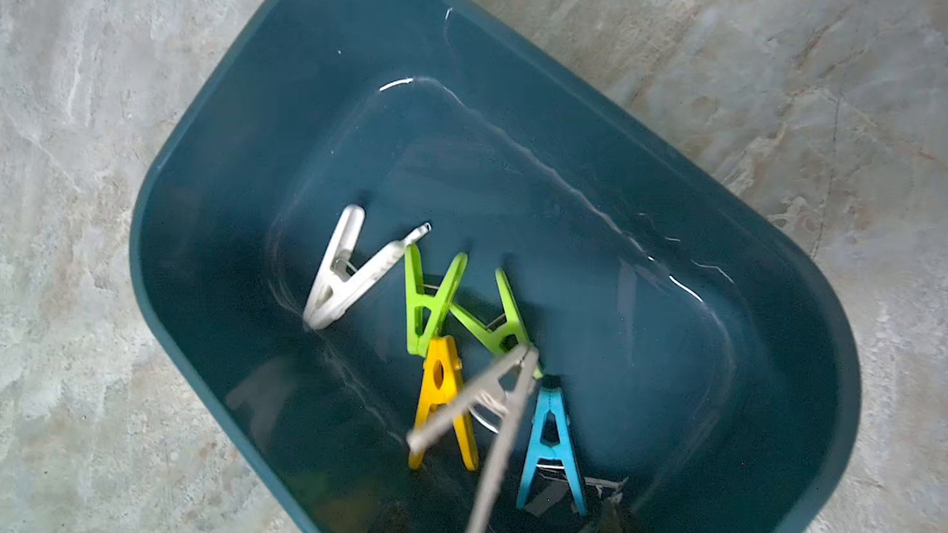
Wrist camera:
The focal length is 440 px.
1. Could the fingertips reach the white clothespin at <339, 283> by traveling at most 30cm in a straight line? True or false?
True.
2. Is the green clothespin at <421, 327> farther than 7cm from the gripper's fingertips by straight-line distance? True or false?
True.
